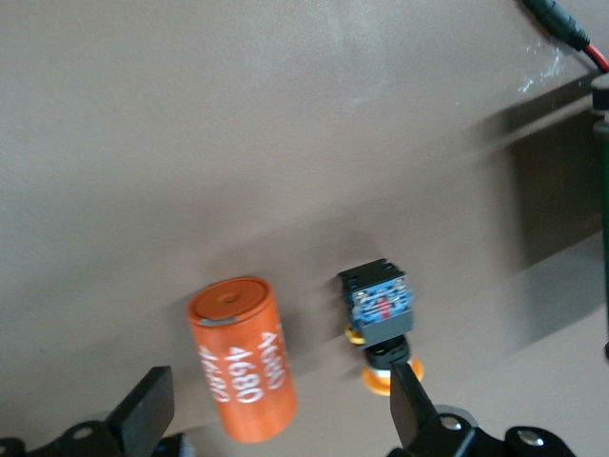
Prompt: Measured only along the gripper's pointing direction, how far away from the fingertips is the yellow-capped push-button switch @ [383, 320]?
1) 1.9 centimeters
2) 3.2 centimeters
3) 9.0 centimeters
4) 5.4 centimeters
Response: 4

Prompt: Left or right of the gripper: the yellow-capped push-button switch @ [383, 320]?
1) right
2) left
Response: 1

